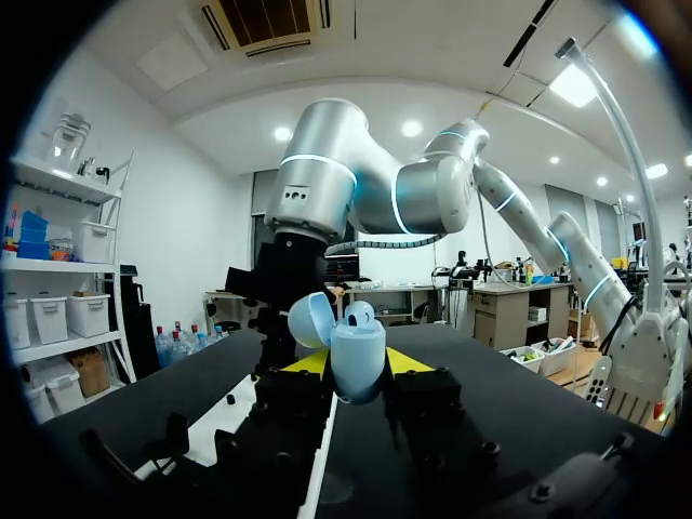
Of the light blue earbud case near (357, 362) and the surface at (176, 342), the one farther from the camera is the surface at (176, 342).
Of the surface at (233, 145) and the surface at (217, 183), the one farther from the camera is the surface at (217, 183).
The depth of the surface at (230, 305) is 2.76 meters.
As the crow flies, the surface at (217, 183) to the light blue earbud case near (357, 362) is 3.28 meters.
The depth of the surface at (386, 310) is 2.66 meters.
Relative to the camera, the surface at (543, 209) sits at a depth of 2.91 meters.
